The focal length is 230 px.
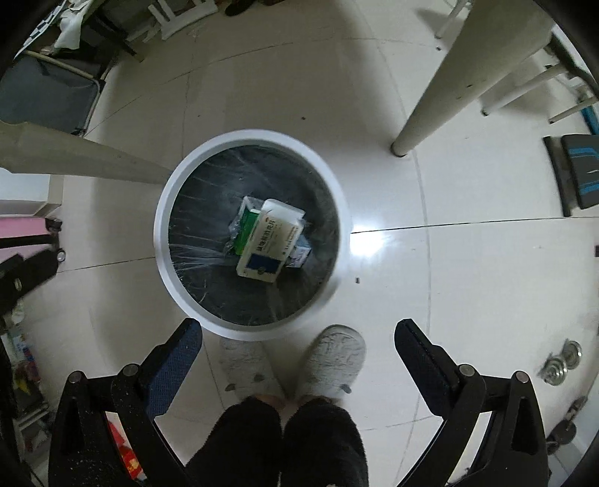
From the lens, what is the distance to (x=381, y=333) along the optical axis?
1.281ft

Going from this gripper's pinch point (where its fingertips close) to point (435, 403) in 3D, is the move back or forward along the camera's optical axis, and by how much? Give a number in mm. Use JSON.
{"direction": "back", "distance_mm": 65}

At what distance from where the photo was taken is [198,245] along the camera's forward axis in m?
0.357

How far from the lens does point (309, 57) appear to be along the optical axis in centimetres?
37.4

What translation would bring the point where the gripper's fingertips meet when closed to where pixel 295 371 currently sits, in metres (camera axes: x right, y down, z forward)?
(-0.006, 0.198, 0.294)

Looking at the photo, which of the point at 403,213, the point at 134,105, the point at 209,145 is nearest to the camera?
the point at 209,145

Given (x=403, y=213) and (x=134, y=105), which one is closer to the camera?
(x=403, y=213)

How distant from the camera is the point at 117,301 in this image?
47.4 centimetres

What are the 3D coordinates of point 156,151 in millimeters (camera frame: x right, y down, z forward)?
(-332, -241, 429)

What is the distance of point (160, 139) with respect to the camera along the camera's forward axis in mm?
427

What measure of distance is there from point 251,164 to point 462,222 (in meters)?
0.390

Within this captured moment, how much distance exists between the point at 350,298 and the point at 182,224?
0.998 ft

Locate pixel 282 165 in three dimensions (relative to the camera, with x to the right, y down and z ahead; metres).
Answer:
(-0.021, -0.119, 0.295)

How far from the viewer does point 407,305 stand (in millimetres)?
381

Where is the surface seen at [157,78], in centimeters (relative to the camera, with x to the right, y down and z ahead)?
(-40.5, -50.5, 42.4)

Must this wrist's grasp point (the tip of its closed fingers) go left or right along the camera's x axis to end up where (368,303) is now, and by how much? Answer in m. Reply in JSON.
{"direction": "right", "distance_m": 0.124}

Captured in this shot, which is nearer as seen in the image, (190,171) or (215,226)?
(190,171)

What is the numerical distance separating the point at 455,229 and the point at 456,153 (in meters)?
0.157

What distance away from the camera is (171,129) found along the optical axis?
16.62 inches

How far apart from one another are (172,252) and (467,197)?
1.736 feet

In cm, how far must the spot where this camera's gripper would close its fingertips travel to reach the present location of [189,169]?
25.5

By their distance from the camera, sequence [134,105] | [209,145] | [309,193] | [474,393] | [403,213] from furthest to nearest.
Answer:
[134,105] → [403,213] → [309,193] → [209,145] → [474,393]

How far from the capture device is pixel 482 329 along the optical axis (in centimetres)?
36.1

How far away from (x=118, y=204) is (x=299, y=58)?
556 millimetres

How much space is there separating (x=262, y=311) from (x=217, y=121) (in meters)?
0.387

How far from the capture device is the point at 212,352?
0.440 metres
